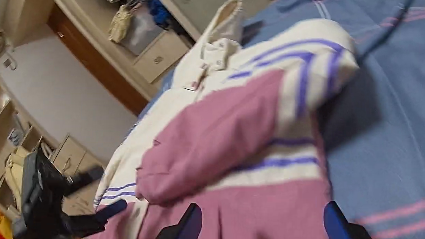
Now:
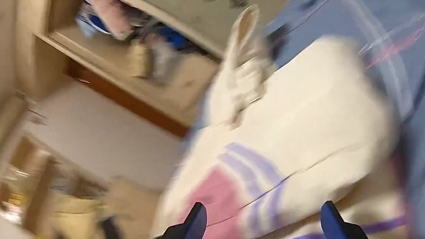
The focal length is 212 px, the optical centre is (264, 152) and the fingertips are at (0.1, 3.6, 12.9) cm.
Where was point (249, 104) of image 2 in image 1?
[212, 72]
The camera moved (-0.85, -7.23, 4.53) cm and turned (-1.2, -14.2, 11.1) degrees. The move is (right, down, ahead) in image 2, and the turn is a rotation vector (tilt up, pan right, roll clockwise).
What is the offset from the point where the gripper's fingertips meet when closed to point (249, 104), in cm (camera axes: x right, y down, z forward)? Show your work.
In image 1: (212, 72)
Lens distortion: too large to triangulate
Depth ≈ 36.4 cm
Right of the camera ≈ -2.8 cm
Down from the camera ≈ -8.3 cm
From the fingertips = (right, down, depth) − fingertips = (-2.8, -8.3, 36.4) − (0.1, 3.6, 12.9) = (-2.9, -11.9, 23.5) cm
Is that point where the fingertips would close? no
